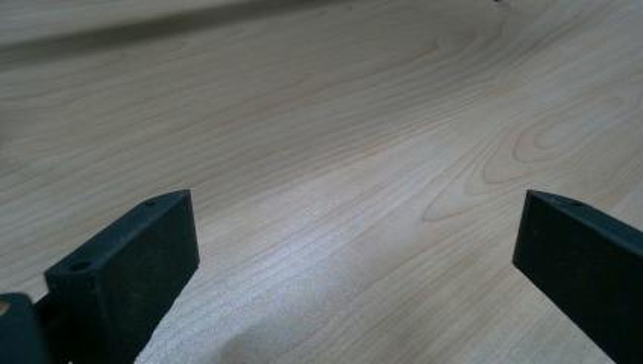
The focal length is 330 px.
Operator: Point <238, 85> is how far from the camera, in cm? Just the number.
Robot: 20.4
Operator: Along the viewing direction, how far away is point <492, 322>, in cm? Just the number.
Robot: 11.3
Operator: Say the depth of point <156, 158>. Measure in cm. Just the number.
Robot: 15.5
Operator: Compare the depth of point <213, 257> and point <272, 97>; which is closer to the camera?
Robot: point <213, 257>
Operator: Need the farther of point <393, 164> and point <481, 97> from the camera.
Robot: point <481, 97>
